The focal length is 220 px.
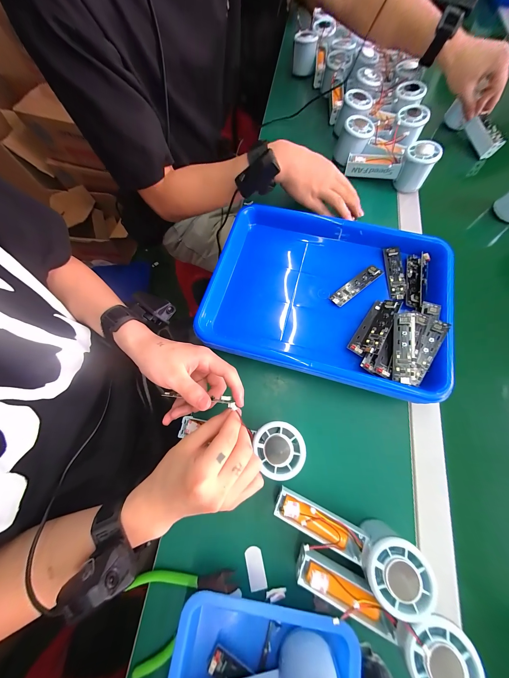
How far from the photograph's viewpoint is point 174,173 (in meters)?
0.383

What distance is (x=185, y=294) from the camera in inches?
34.42

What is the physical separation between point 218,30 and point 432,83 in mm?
447

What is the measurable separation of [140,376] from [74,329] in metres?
0.114

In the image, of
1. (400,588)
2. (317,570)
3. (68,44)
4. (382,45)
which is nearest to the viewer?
(400,588)

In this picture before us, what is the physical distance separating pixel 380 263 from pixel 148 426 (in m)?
0.453

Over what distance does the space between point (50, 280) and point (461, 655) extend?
1.902 feet

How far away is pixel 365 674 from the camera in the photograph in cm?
21.6

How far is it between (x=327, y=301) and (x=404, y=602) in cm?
32.5

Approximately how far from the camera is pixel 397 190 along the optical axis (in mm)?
440

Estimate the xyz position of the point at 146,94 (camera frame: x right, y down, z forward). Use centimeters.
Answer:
(-16.3, -36.9, 33.2)

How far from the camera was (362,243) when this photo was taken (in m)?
0.361

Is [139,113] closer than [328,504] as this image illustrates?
No

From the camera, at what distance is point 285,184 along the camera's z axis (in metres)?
0.380

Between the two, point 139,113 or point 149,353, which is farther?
point 139,113

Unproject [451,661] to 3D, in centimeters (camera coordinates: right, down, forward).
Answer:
(16.4, 26.9, 18.4)

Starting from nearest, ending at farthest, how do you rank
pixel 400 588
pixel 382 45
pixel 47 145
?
pixel 400 588
pixel 382 45
pixel 47 145

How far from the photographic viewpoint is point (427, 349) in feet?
0.933

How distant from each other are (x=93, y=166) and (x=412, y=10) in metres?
1.182

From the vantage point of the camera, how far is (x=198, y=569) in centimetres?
25.4

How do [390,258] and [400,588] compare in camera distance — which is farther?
[390,258]

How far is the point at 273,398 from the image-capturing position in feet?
1.052

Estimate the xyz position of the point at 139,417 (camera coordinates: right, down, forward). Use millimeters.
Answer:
(-183, 125, 350)
